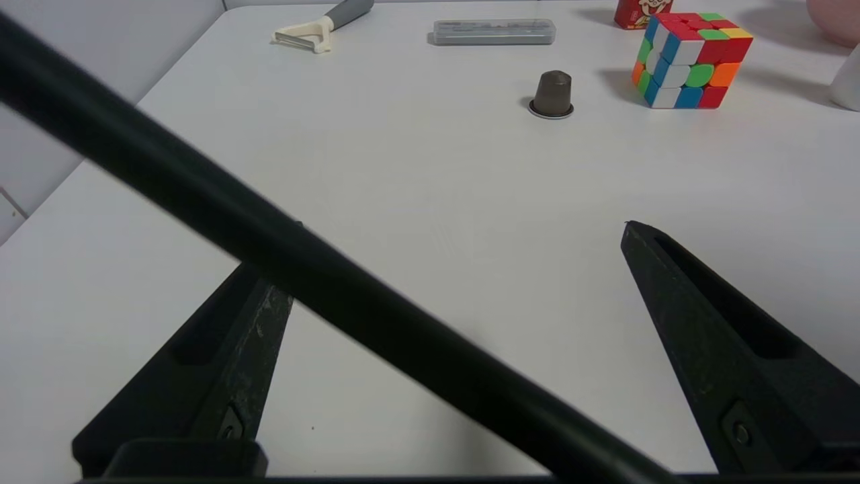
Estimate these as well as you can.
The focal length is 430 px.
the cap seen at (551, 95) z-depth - 33 cm.
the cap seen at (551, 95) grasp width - 3 cm.
